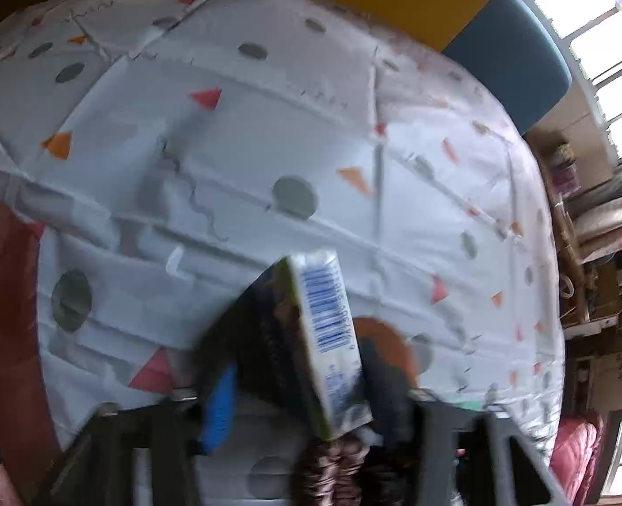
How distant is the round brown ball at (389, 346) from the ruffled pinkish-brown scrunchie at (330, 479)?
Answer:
~3.3 inches.
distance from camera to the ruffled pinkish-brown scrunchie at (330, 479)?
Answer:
~4.4 inches.
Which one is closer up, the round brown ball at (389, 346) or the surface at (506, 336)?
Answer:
The round brown ball at (389, 346).
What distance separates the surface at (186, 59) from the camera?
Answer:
~6.7 inches.
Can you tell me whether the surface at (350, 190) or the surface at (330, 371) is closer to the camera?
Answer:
The surface at (330, 371).
